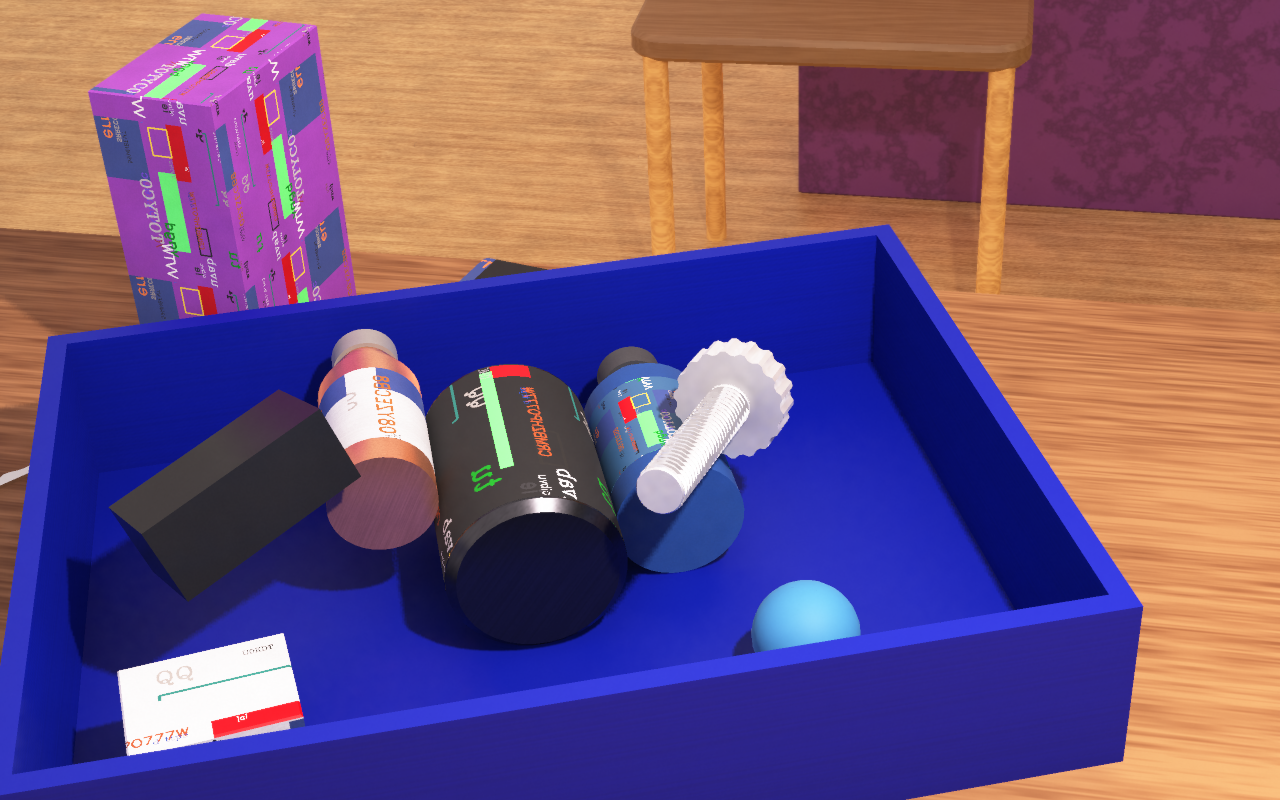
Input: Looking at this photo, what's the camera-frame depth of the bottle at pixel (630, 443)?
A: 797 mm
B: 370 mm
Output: A
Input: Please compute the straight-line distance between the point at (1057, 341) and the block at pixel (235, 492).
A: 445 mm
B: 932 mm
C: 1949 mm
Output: A
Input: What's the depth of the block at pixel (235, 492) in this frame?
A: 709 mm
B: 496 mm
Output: A
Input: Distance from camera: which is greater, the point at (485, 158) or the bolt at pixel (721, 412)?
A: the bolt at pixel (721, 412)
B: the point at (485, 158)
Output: B
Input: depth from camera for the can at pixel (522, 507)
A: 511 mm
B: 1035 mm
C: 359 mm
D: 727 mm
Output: D
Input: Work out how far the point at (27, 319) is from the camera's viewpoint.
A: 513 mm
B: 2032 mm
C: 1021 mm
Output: C
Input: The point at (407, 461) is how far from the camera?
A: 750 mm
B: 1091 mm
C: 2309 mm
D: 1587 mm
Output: A
